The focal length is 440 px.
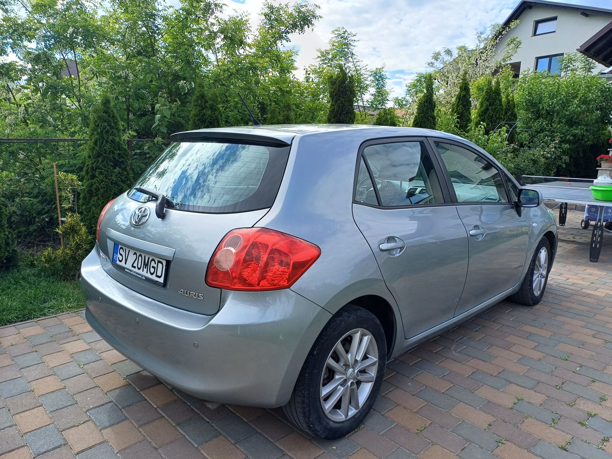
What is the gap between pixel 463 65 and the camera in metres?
21.4

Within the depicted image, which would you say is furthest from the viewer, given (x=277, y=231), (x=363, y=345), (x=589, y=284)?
(x=589, y=284)

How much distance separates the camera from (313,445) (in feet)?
7.60

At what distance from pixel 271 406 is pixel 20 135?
625 cm

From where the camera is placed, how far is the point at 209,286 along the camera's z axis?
6.57ft

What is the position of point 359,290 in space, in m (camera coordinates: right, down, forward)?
(0.28, 0.31, 2.27)

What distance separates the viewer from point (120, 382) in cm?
288

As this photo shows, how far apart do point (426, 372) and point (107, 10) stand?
8.77 m

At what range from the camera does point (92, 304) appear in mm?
2602

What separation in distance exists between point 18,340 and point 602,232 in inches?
290

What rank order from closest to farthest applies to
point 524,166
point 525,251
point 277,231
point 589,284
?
1. point 277,231
2. point 525,251
3. point 589,284
4. point 524,166

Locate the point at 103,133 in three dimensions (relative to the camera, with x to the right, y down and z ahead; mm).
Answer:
(-2488, -1185, 5410)

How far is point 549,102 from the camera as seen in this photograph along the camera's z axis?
13.9 meters

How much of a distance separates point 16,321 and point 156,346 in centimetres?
245

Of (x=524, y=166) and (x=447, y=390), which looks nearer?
(x=447, y=390)

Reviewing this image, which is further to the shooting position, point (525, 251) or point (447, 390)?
point (525, 251)

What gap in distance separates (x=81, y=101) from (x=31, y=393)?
549 cm

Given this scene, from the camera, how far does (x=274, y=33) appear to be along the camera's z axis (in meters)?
10.5

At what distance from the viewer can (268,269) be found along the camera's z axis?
1.97 meters

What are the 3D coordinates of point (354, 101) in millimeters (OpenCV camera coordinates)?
(1199, -3153, 10797)

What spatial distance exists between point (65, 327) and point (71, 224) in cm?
158

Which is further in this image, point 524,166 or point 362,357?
point 524,166

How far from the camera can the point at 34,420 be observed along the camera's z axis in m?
2.47
